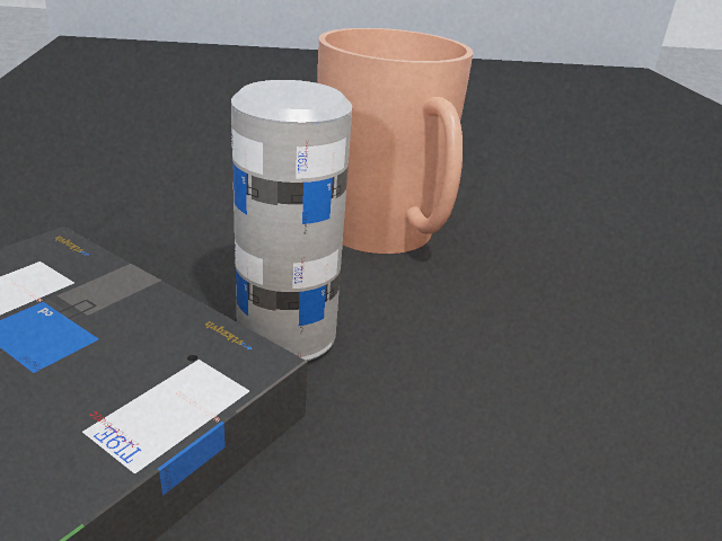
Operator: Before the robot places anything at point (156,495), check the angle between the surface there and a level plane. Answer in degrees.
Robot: 90 degrees
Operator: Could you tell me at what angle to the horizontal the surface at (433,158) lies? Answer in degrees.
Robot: 86 degrees
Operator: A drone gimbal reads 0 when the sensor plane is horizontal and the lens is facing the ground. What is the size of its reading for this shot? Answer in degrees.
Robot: 59 degrees
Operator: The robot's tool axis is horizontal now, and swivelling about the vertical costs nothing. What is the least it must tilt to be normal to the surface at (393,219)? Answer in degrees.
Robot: 6 degrees
